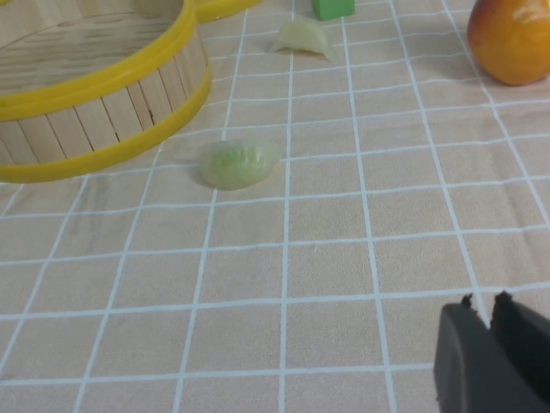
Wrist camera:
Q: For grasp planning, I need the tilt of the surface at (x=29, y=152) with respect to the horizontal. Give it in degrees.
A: 89
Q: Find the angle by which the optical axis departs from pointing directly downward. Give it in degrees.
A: 47
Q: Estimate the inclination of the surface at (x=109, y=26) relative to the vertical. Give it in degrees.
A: 86
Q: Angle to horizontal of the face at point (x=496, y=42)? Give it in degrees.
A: 84
